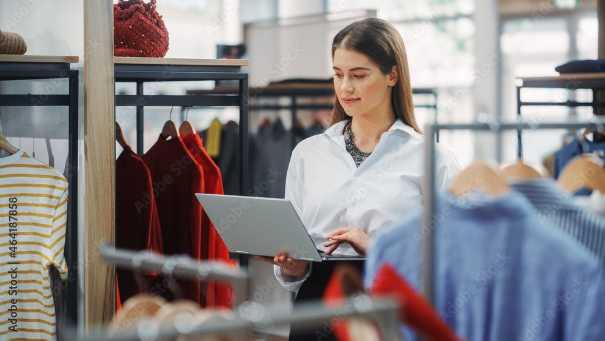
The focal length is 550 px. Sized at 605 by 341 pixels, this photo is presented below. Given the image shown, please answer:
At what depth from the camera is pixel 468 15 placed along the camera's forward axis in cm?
491

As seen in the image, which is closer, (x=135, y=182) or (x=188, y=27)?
(x=135, y=182)

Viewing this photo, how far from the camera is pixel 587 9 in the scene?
176 inches

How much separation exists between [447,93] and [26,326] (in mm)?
3947

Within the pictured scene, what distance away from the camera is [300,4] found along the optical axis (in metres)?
5.51

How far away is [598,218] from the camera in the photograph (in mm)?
856

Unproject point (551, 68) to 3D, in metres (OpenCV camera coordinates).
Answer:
(2.06, -0.85, 4.59)

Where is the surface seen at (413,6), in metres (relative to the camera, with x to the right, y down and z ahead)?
(1.02, -1.51, 5.12)

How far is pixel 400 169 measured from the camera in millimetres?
1668

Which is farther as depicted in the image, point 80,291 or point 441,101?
point 441,101

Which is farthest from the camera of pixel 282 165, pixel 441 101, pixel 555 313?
pixel 441 101

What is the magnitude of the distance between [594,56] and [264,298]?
3.15 metres

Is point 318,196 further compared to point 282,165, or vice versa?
point 282,165

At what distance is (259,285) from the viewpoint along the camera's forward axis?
4.12 meters

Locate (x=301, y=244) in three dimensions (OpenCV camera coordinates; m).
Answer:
(0.00, 0.18, 1.32)

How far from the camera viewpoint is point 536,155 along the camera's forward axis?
14.8ft

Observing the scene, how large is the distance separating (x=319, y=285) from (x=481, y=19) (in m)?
3.88

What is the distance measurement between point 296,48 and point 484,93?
1.72 m

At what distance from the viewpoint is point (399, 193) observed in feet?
5.34

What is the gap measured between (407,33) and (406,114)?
3.56 metres

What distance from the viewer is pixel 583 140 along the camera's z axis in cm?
295

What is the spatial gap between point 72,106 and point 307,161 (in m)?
0.84

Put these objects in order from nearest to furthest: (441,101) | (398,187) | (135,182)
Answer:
(398,187) → (135,182) → (441,101)
